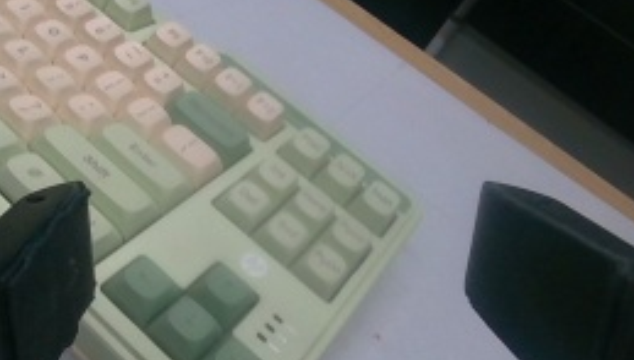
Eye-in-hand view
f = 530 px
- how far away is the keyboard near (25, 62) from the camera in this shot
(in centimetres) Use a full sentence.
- Along the camera's viewing axis, the keyboard near (25, 62) is 19.7 cm out.
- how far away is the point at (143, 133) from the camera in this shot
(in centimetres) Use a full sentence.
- Along the camera's viewing axis, the point at (143, 133) is 20.5 cm out.
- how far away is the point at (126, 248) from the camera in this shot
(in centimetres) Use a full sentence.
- Along the camera's viewing axis, the point at (126, 248) is 17.1 cm out.
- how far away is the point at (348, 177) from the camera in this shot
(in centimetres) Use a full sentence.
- Along the camera's viewing axis, the point at (348, 177) is 23.2 cm out.
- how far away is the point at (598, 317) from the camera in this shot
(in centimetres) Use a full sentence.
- Along the camera's viewing axis, the point at (598, 317) is 7.8 cm out.
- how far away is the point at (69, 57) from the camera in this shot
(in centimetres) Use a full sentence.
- Along the camera's viewing axis, the point at (69, 57) is 21.0 cm out.
